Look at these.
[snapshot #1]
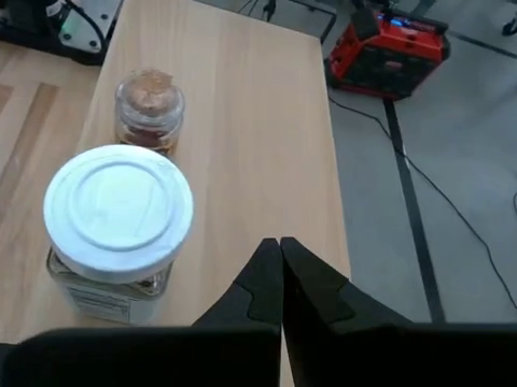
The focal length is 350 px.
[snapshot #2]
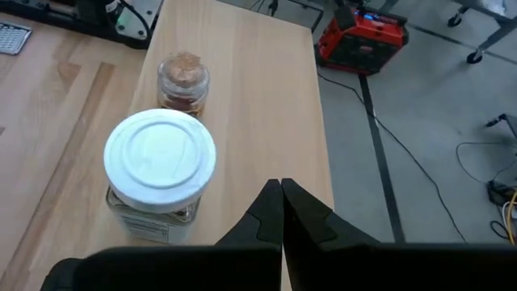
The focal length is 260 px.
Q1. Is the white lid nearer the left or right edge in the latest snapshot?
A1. left

